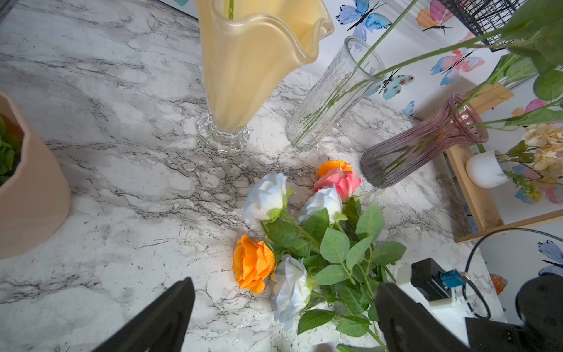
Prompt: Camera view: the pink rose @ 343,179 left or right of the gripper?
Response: right

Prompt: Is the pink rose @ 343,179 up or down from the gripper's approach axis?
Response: down

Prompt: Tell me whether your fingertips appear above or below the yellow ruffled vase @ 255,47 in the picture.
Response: below

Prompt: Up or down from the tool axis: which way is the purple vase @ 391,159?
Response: down

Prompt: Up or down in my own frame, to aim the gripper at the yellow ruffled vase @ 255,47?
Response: up

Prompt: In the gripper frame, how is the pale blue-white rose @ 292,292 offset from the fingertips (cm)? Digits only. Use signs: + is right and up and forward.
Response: [1.0, -14.6, 10.1]

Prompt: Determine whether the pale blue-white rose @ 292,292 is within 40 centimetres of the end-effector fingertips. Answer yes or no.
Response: yes

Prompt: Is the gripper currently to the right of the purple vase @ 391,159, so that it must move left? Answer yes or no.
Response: no

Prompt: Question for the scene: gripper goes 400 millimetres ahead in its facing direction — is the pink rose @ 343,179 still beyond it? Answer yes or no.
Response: no

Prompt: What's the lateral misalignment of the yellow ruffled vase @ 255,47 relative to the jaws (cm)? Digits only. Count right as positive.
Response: -2.5

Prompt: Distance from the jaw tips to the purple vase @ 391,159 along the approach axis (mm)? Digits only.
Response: 330

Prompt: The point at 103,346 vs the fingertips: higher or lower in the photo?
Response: lower

